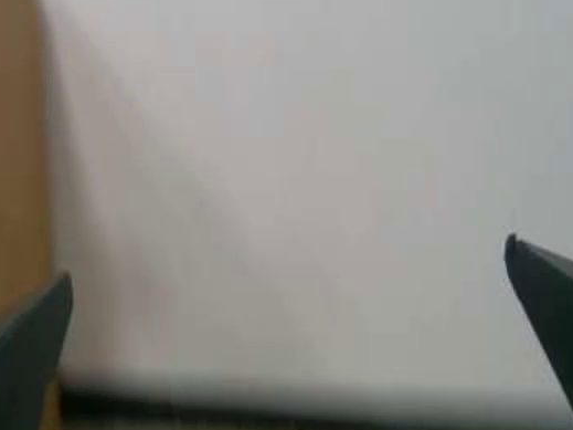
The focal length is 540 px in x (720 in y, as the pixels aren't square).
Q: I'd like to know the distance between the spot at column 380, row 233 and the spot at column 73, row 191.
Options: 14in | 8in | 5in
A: 14in
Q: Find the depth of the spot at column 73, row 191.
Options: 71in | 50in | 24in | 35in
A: 24in
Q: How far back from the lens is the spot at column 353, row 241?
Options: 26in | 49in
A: 26in
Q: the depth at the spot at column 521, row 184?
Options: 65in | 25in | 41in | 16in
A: 25in
